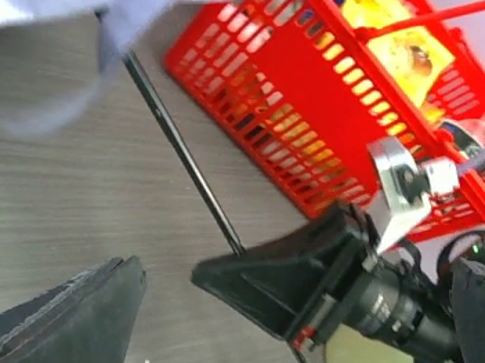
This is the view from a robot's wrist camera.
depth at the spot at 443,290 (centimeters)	37
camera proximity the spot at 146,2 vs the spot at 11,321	spot at 11,321
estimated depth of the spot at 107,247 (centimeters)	52
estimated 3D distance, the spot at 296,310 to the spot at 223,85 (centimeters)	36
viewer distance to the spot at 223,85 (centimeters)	66
